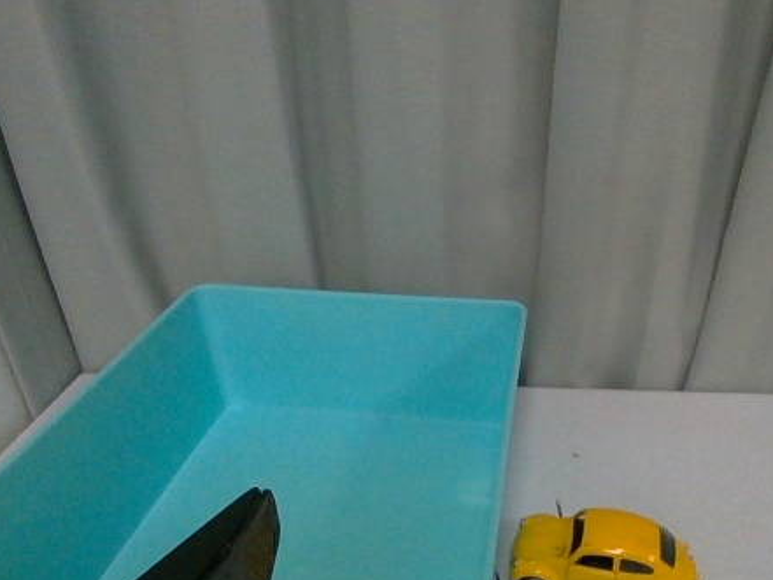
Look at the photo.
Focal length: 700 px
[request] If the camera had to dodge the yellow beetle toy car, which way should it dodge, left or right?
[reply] left
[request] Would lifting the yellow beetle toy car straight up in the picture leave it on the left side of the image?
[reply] no
